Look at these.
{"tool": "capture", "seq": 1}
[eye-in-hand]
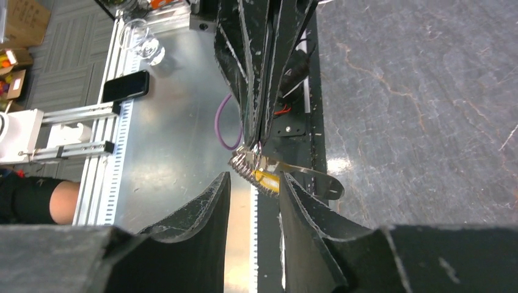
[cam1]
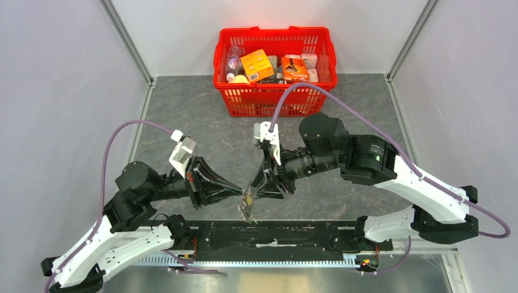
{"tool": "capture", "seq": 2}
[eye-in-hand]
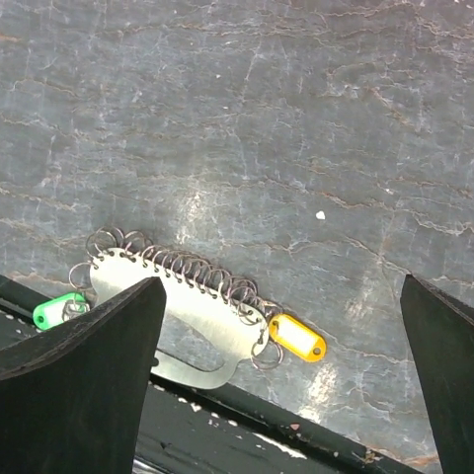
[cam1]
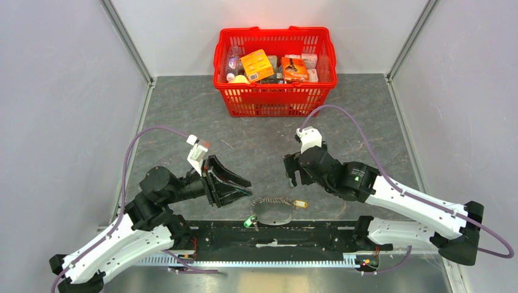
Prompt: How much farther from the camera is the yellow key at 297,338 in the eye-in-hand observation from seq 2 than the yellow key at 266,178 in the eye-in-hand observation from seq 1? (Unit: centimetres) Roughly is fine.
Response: 15 cm

